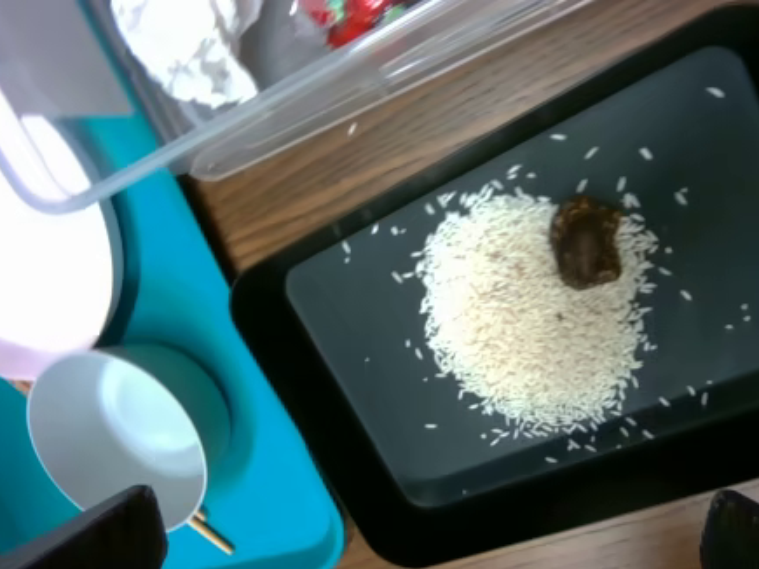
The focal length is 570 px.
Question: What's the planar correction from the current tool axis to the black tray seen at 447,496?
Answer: Move the gripper 0.4 inches to the right and 6.7 inches down.

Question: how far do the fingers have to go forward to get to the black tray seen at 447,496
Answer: 7.5 inches in the pointing direction.

